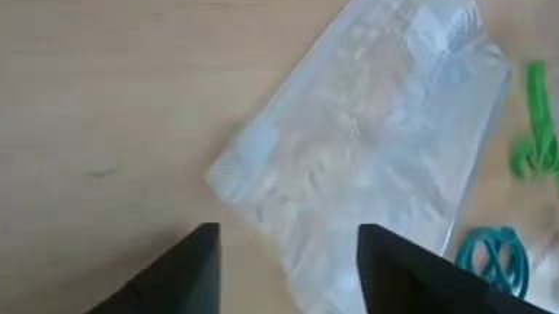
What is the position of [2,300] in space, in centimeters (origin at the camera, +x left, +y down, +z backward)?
(4.7, 2.4, -7.5)

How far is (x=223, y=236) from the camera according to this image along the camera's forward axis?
109 millimetres

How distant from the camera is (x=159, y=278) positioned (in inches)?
2.85

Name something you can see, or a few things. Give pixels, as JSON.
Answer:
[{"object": "clear bag", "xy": [376, 135]}]

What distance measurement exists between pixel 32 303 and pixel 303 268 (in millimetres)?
71

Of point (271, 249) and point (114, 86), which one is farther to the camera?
point (271, 249)

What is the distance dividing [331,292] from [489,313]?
7.5 centimetres

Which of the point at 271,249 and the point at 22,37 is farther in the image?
the point at 271,249

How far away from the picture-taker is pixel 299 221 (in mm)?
128

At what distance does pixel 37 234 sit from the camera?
0.261ft

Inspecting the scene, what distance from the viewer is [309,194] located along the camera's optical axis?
0.426ft

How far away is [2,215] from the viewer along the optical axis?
7.6cm

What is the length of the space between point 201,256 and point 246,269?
3.3cm

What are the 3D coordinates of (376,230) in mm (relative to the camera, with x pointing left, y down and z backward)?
(-20, 16, -101)

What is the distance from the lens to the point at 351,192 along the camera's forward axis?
0.470 feet

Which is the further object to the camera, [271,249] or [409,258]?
[271,249]

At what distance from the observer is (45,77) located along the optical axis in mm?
81

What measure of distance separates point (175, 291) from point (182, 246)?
0.74 inches
